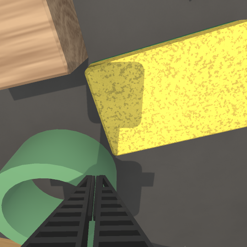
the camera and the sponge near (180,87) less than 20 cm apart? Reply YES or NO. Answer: YES
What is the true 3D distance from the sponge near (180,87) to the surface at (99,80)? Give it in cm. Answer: That's roughly 5.2 cm.
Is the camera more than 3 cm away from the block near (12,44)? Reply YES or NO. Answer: YES
